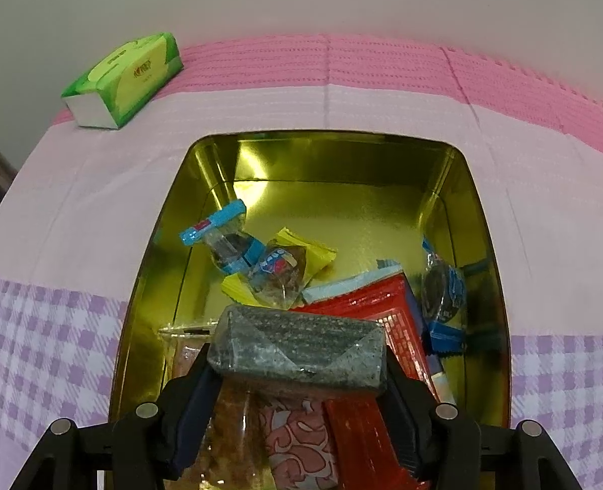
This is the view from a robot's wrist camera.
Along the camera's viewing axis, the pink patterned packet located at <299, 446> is 4.4 in out.
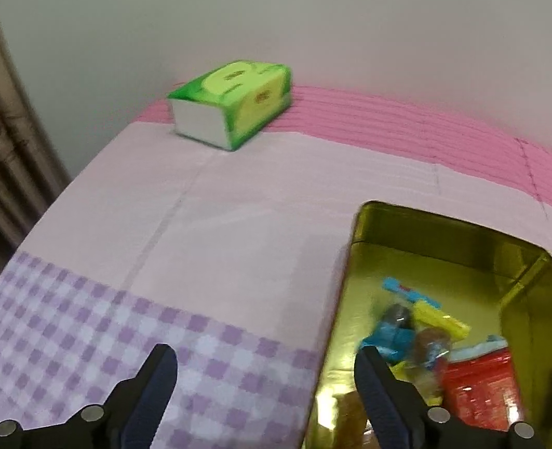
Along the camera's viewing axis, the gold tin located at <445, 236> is 8.6 in out.
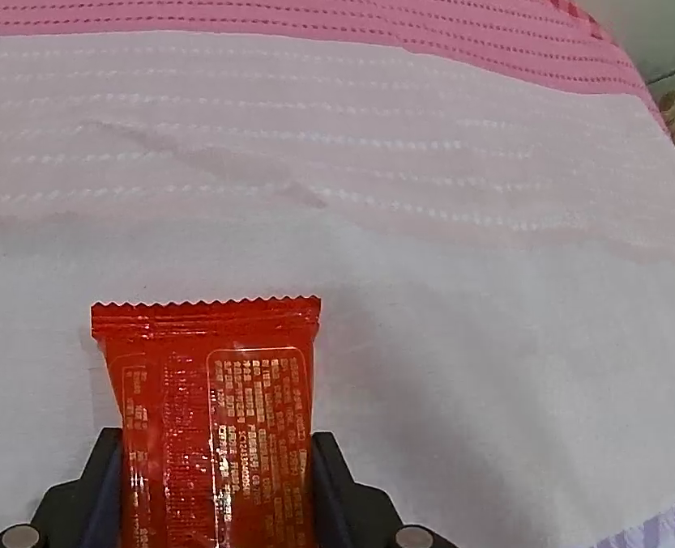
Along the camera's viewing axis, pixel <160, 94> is 7.1 in out.
